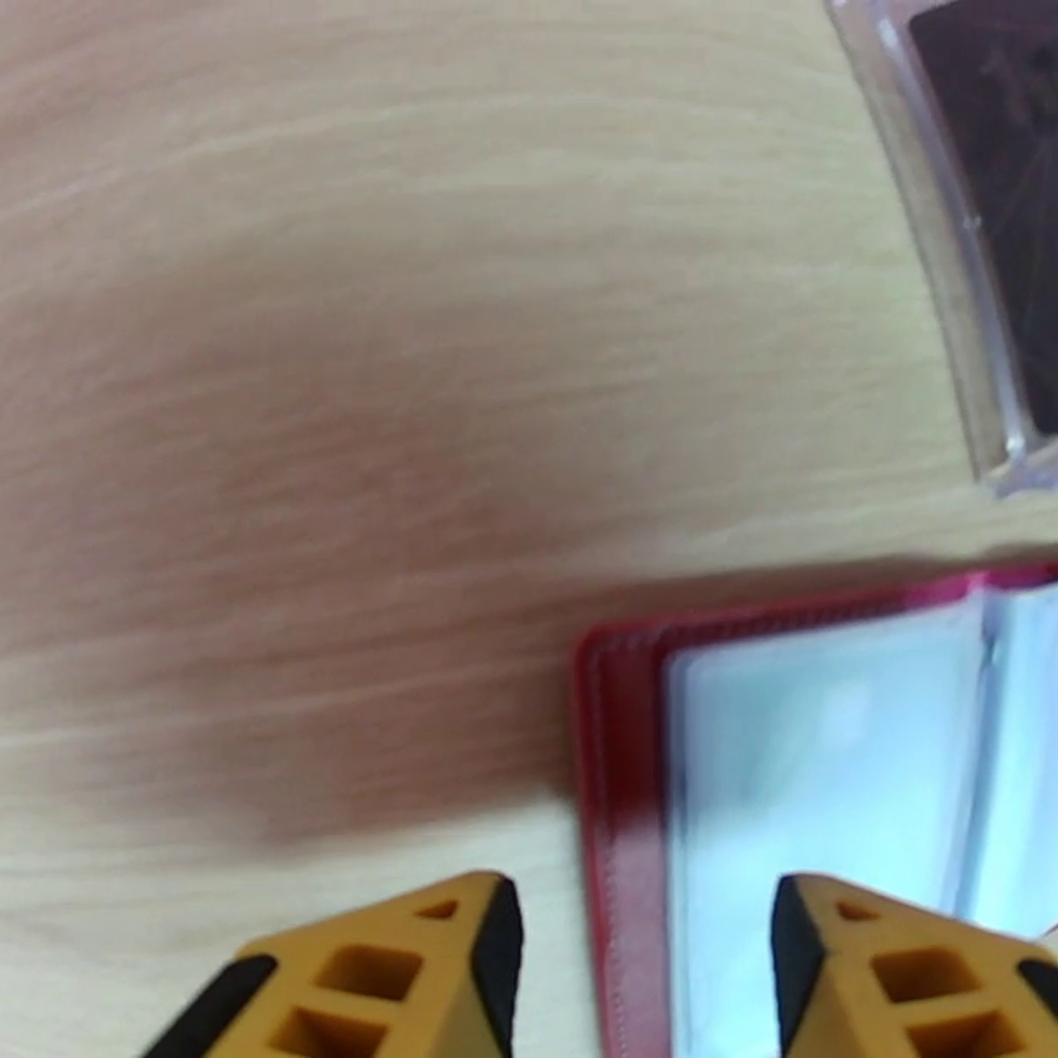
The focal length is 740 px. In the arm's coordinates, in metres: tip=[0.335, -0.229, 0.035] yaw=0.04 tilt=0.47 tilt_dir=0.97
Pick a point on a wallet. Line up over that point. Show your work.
Wallet: pixel (942, 743)
Spot straight below the gripper: (607, 827)
Offset right in the image ≈ 0.063 m
Offset up in the image ≈ 0.006 m
Image right, in the arm's axes = (cos(yaw), sin(yaw)) = (cos(0.04), sin(0.04)) = (0.999, 0.040)
Image up, in the arm's axes = (-sin(yaw), cos(yaw)) = (-0.040, 0.999)
Move = offset right × image right + offset up × image up = 0.063 × (0.999, 0.040) + 0.006 × (-0.040, 0.999) = (0.063, 0.009) m
Target = tip + move = (0.335, -0.229) + (0.063, 0.009) = (0.398, -0.220) m
Distance to move = √(0.063² + 0.009²) = 0.064 m
Lined up before the move (within 0.02 m)? 0.064 ≥ 0.02, so no
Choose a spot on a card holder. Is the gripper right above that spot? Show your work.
Card holder: pixel (622, 658)
Spot straight below the gripper: (607, 827)
Offset right in the image ≈ 0.003 m
Offset up in the image ≈ 0.028 m
Image right, in the arm's axes = (cos(yaw), sin(yaw)) = (cos(0.04), sin(0.04)) = (0.999, 0.040)
Image up, in the arm's axes = (-sin(yaw), cos(yaw)) = (-0.040, 0.999)
Move = offset right × image right + offset up × image up = 0.003 × (0.999, 0.040) + 0.028 × (-0.040, 0.999) = (0.002, 0.028) m
Target = tip + move = (0.335, -0.229) + (0.002, 0.028) = (0.337, -0.201) m
Distance to move = √(0.002² + 0.028²) = 0.028 m
Lined up (within 0.02 m)? 0.028 ≥ 0.02, so no
